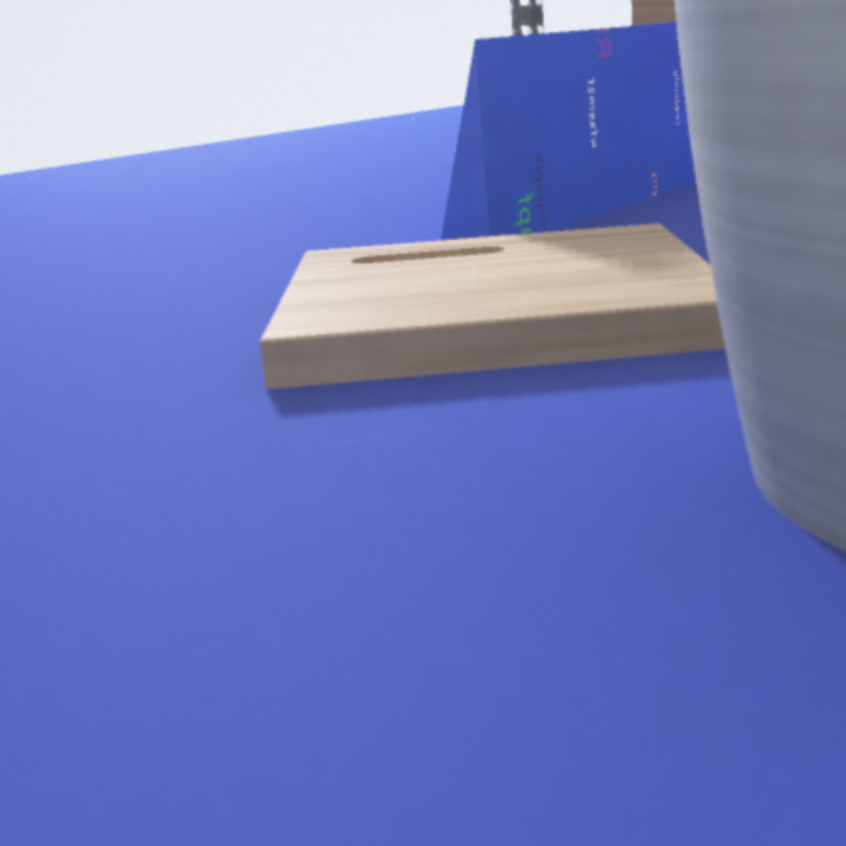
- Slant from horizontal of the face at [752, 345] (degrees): 80
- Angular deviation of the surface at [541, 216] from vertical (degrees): 0
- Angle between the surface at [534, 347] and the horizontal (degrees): 90
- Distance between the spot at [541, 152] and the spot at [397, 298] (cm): 11.9
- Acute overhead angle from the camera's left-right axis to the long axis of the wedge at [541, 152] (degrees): 51
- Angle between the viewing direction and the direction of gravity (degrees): 71
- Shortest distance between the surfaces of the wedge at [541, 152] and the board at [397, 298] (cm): 2.8
